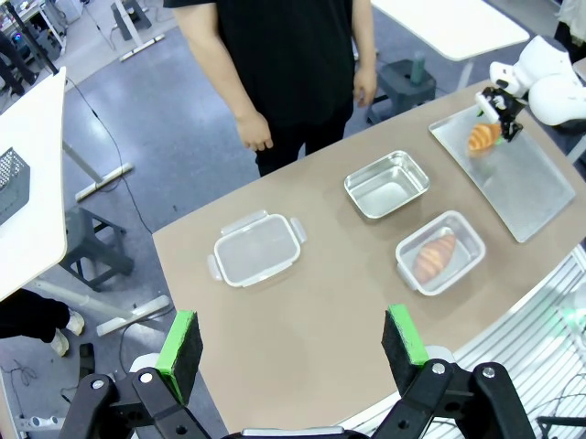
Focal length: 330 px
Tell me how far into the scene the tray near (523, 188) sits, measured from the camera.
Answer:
752mm.
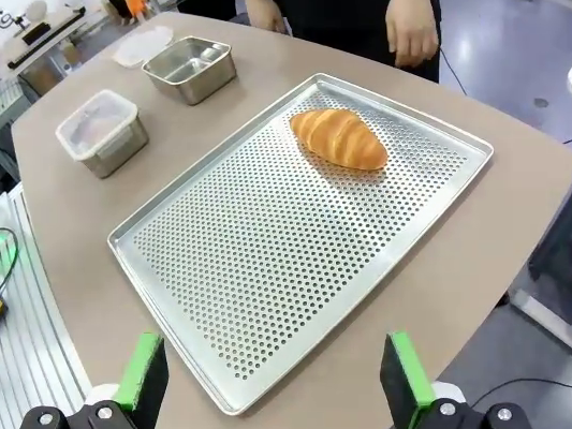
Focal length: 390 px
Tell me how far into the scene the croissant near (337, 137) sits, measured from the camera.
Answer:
437mm.
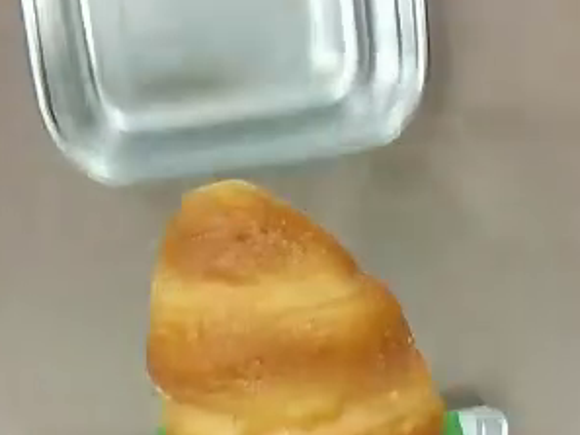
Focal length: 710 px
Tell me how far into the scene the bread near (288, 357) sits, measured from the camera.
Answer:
107mm.
